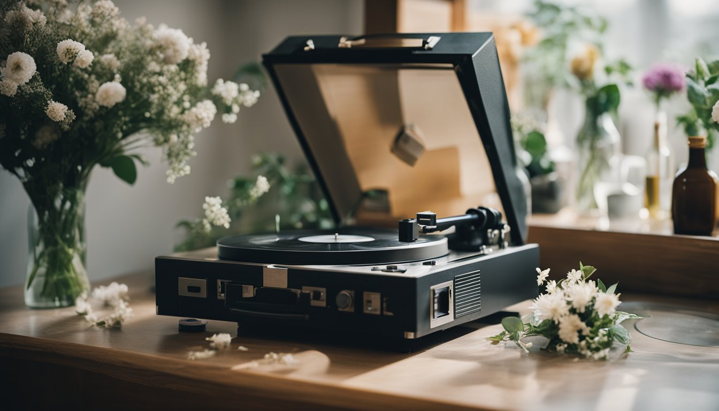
Now find how far the turntable platter at (329, 248) is from the clear glass bottle at (658, 172). Roughly is fine.
0.7 meters.
real length of the white flower sprig on table at (572, 317)? Roughly is fine.
0.2 meters.
Out of the glass vase at (56, 250) and the white flower sprig on table at (572, 317), which is closer in?
The white flower sprig on table.
depth check: the clear glass bottle at (658, 172) vs the turntable platter at (329, 248), which is farther
The clear glass bottle.
Does a 0.03 meters opening suffice to grasp the clear glass bottle at (658, 172) across its width? Write 1 for yes and 0 for no.
0
Exceeds 0.037 meters in width: the glass vase at (56, 250)? Write 1 for yes and 0 for no.
1
Regardless of distance from the camera, is the clear glass bottle at (658, 172) or the turntable platter at (329, 248) bigger?
The turntable platter.
